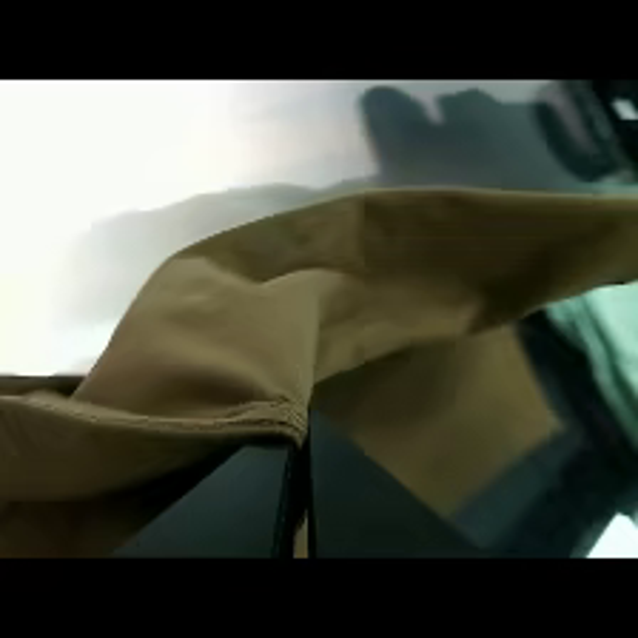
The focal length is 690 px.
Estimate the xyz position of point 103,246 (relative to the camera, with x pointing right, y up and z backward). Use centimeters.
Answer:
(-13.6, 5.9, -48.0)

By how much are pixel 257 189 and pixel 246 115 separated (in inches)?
3.36

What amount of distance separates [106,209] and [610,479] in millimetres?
592

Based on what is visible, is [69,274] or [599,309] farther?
[599,309]

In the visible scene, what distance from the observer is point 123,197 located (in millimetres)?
502

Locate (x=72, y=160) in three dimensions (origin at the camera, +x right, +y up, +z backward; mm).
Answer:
(-162, 122, -494)

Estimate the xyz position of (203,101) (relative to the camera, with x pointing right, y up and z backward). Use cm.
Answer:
(-8.2, 19.9, -59.5)

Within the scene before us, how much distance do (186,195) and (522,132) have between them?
55.6 cm

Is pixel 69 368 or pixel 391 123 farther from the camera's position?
pixel 391 123

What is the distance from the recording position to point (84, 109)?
1.710 ft

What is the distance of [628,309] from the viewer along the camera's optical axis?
0.782 meters

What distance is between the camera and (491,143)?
84.4 cm

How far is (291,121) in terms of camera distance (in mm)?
650

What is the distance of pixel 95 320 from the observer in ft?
1.508

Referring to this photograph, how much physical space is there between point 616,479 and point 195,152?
563mm

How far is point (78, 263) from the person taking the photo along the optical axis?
46.5cm

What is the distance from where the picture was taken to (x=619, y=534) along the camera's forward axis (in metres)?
0.714

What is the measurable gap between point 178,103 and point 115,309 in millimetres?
207

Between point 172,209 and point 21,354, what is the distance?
16.2 centimetres

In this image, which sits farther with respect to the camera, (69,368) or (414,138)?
(414,138)

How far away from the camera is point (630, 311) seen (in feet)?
2.564
